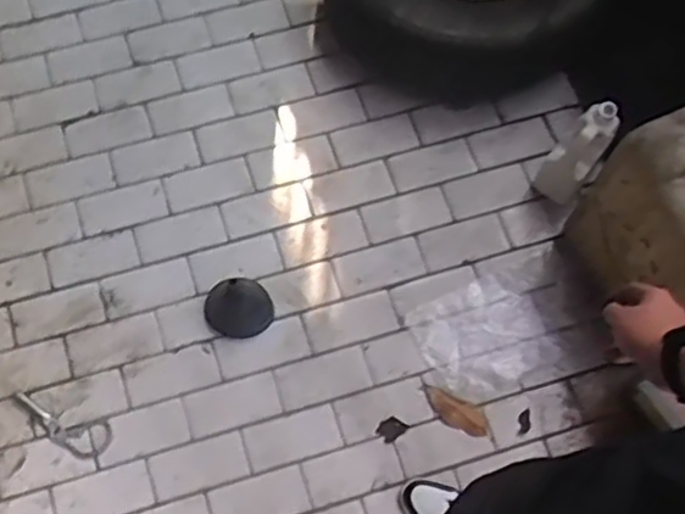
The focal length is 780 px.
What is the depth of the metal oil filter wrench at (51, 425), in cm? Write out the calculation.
Edges: (14, 401), (112, 433)
Actual span across the line of sight ~ 21.8 cm
Span in the image = sqrt((112 - 14)**2 + (433 - 401)**2) = 103 px
Depth = focal length * actual span / span in the image = 780 * 21.8 / 103 = 165.1 cm
